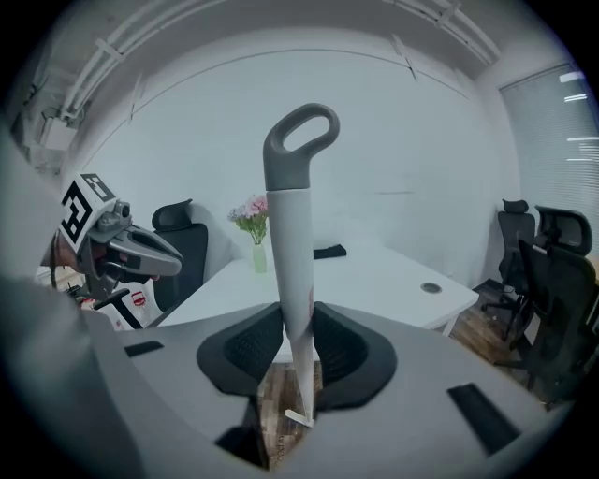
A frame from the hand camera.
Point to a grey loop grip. (300, 141)
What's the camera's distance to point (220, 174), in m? about 0.662m
